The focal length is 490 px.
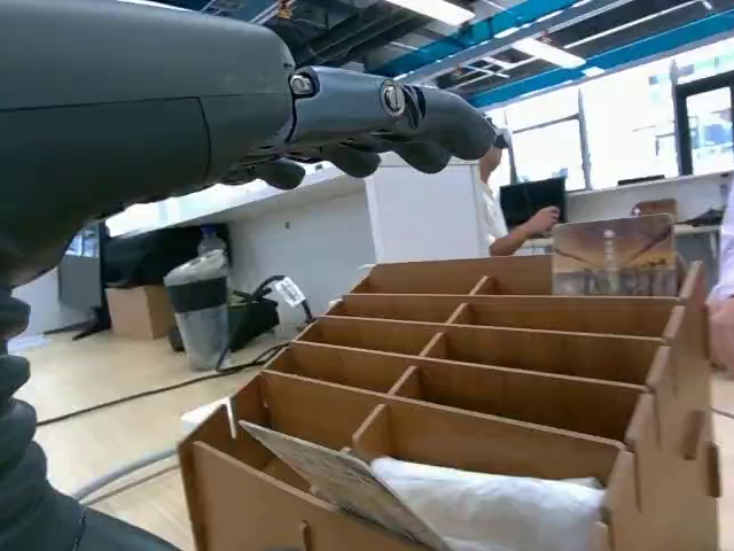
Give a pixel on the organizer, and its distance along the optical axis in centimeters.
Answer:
[491, 379], 20.1 centimeters

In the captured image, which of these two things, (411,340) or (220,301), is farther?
(220,301)

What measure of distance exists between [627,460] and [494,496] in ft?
0.137

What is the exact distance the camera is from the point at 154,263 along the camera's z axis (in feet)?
3.578

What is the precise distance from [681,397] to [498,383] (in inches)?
2.64

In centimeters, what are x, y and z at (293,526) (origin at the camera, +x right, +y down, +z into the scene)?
(-2.9, 9.8, 19.0)

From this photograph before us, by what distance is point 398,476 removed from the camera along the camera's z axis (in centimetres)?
18.2

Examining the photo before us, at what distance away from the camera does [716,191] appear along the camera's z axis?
246.0 cm

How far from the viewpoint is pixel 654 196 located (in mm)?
2670

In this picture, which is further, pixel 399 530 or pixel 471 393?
pixel 471 393

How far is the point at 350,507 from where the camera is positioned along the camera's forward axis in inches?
6.41

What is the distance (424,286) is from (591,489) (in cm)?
17.4

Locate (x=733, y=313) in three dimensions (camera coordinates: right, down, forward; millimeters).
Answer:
(326, 34, 434)

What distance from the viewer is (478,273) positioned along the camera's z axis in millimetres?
282

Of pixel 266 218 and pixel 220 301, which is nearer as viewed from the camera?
pixel 220 301

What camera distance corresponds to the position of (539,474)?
166 millimetres

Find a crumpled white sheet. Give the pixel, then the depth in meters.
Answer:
(491,511), 0.157 meters

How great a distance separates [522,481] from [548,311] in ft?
0.308

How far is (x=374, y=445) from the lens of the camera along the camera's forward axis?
20.4 centimetres

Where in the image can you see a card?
[336, 483]
